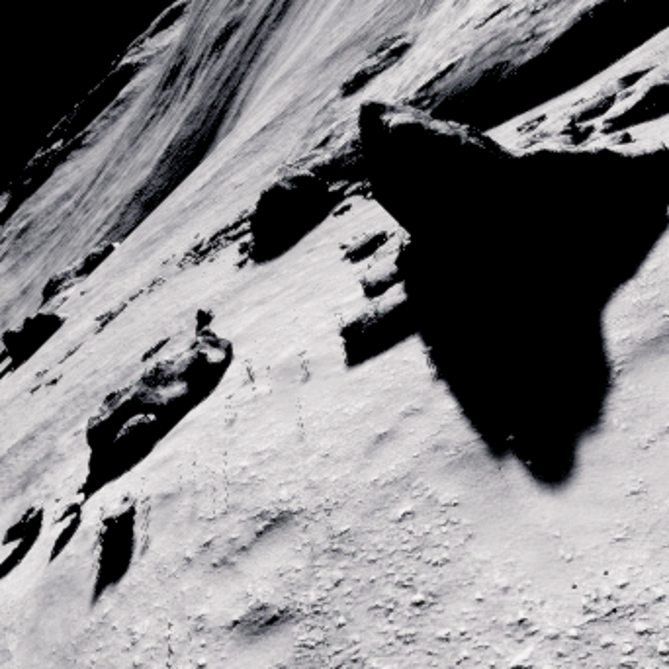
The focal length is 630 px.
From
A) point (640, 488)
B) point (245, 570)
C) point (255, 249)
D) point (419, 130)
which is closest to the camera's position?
point (640, 488)

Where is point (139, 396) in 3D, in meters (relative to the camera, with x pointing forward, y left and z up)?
(11.00, 3.56, -1.08)

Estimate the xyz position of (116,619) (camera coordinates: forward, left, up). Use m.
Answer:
(6.55, 2.33, -2.96)

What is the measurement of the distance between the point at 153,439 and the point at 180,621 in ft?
16.2

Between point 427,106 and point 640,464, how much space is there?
1838cm

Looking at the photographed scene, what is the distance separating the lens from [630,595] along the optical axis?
13.8 ft

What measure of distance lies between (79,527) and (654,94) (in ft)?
37.4

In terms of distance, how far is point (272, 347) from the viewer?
10928mm

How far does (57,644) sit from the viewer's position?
6949mm

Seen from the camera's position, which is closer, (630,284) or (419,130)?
(630,284)

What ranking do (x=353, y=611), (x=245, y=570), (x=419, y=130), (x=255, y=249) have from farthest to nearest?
(x=255, y=249) → (x=419, y=130) → (x=245, y=570) → (x=353, y=611)

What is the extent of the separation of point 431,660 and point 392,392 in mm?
3178

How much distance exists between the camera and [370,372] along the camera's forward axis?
26.0 ft

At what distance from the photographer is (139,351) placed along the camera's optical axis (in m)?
20.9

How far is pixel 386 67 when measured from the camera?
111 ft

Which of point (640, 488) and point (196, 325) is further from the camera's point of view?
point (196, 325)

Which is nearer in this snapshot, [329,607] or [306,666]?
[306,666]

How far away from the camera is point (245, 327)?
45.0 ft

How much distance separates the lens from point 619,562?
173 inches

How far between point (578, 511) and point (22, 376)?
4008cm

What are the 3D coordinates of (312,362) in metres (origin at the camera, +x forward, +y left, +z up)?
(9.12, 0.39, -0.37)

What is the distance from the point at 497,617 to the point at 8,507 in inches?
626

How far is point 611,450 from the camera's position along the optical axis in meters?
5.11
